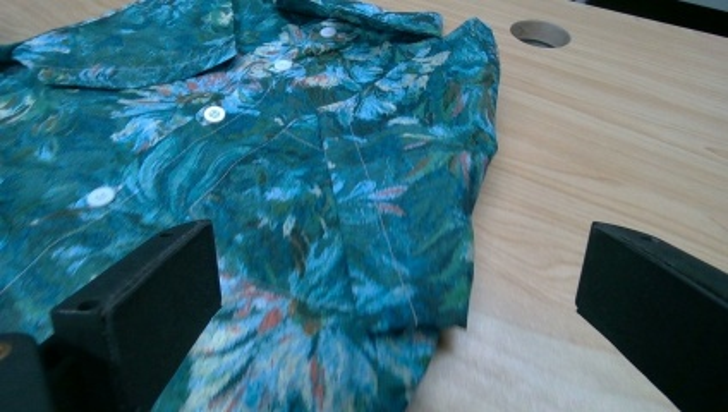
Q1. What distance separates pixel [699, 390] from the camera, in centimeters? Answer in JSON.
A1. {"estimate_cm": 6.3}

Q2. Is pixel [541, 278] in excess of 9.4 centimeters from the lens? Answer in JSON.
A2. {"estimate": true}

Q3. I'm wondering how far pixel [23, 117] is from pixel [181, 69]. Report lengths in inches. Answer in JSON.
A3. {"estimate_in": 3.9}

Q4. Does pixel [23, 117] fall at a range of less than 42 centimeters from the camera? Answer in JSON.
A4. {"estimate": true}

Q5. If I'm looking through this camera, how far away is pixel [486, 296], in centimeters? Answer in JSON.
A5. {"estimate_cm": 16.3}

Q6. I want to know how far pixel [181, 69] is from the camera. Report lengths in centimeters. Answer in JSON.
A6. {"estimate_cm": 26.7}

